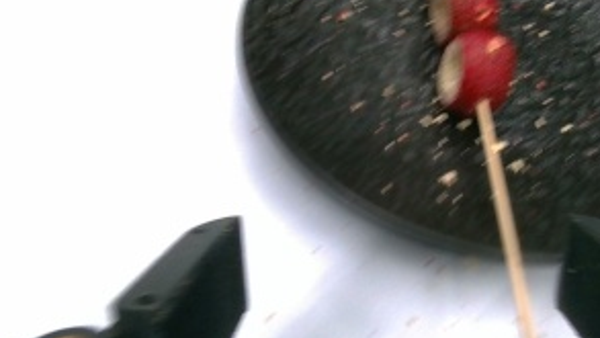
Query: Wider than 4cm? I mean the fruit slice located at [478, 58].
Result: no
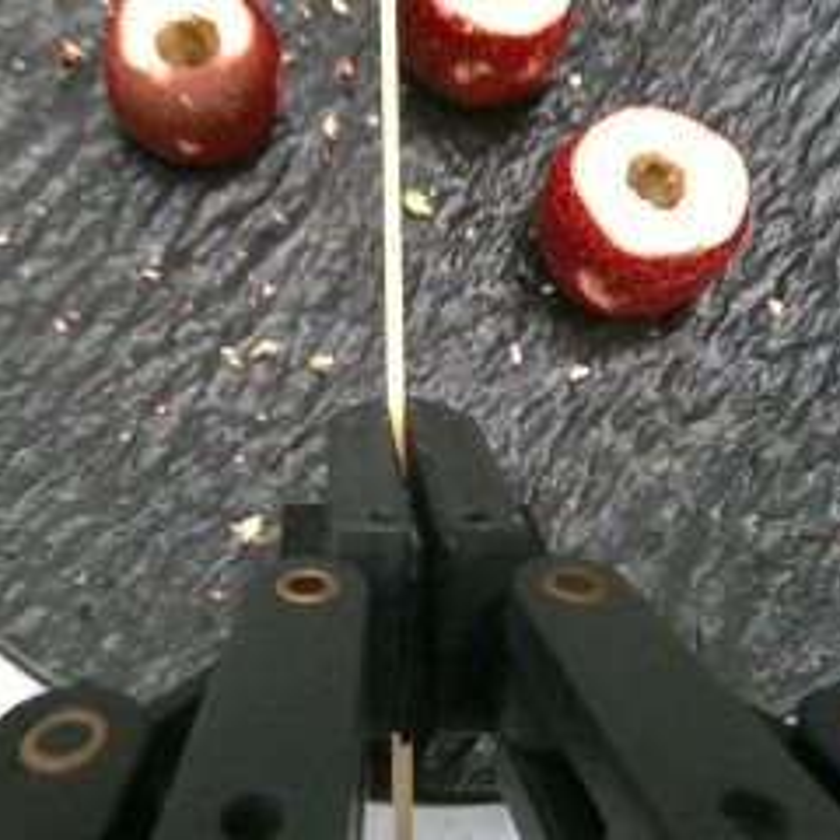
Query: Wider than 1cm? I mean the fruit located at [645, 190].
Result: yes
